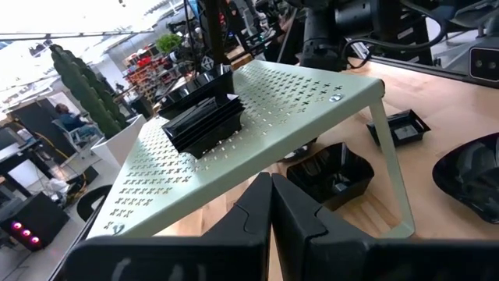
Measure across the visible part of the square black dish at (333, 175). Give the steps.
Physical size ≈ 7.4 cm
Edges: (318, 152), (346, 201)
Size in the image = √((346 − 318)² + (201 − 152)²) = 56 px
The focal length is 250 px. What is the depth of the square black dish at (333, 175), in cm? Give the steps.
Depth = focal length × physical size ÷ size in the image = 250 × 7.4 ÷ 56 = 33.0 cm
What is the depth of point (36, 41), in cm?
382.6
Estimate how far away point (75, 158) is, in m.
3.934
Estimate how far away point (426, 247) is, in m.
0.035
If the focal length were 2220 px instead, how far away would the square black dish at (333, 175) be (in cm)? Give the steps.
Depth = focal length × physical size ÷ size in the image = 2220 × 7.4 ÷ 56 = 293.4 cm
